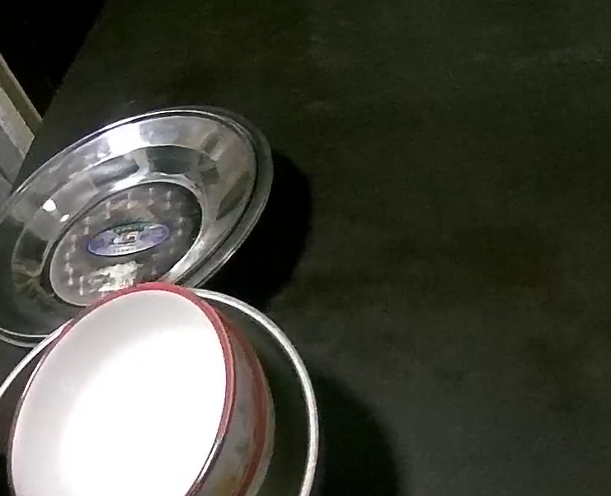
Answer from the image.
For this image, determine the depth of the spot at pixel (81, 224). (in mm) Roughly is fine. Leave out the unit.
324
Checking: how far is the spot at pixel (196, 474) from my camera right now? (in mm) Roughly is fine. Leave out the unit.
131
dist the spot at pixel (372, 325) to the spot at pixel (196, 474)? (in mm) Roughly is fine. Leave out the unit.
125
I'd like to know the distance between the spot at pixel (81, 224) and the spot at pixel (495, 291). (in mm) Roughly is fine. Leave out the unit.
220
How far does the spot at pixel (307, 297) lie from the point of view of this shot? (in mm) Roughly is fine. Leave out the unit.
262
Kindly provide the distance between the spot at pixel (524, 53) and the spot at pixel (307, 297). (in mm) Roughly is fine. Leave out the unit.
227
